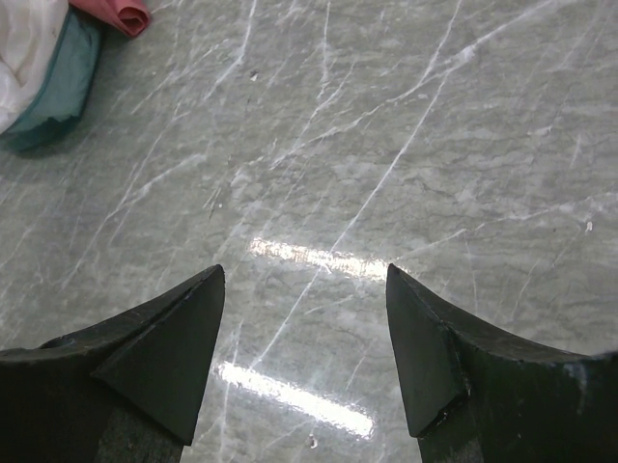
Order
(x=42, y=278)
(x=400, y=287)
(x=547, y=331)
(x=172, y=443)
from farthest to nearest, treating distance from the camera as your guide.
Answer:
(x=42, y=278)
(x=547, y=331)
(x=400, y=287)
(x=172, y=443)

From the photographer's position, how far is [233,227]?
15.44 inches

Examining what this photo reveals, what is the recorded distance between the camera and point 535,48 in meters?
0.32

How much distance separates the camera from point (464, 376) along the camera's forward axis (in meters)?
0.07

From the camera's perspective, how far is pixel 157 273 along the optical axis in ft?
1.36

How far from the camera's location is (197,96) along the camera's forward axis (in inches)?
18.60

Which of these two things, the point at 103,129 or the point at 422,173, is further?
the point at 103,129

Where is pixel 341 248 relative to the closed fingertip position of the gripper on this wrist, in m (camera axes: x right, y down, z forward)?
(0.027, -0.002, 0.188)

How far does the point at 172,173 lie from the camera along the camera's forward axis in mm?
451

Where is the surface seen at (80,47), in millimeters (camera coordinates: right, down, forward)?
(-336, -259, 533)

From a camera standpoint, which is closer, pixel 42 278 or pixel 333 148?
pixel 333 148

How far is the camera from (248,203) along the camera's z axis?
39.3 cm

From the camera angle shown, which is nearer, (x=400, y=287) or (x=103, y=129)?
(x=400, y=287)

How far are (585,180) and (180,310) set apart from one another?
299mm

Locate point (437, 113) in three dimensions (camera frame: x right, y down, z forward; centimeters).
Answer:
(10.9, -10.4, 33.8)

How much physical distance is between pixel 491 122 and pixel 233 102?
282 mm

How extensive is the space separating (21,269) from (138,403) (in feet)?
1.87

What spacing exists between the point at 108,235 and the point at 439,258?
390 millimetres

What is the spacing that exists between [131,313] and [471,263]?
257 mm

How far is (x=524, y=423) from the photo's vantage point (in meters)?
0.05

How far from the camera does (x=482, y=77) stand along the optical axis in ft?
1.09

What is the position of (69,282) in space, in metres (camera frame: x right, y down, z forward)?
(-0.310, 0.066, 0.470)

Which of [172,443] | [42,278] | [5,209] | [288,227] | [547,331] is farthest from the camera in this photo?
[5,209]

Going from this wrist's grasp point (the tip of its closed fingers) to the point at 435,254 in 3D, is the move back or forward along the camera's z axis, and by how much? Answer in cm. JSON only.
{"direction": "forward", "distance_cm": 15.5}

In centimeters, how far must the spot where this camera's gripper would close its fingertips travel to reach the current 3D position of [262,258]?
22.3

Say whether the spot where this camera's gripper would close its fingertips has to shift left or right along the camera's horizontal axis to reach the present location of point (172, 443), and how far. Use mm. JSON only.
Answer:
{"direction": "left", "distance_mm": 32}

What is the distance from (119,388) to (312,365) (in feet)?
0.86
